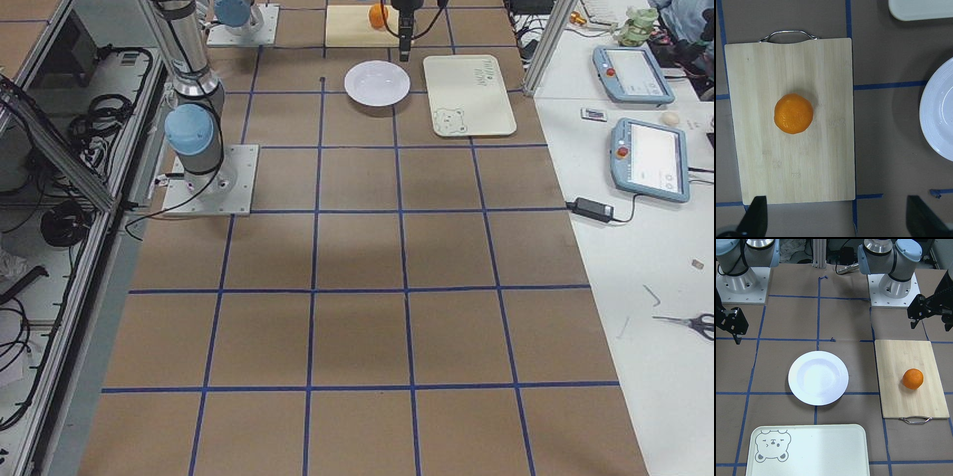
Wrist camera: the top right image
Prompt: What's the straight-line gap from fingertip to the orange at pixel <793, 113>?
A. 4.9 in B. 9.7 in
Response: B.

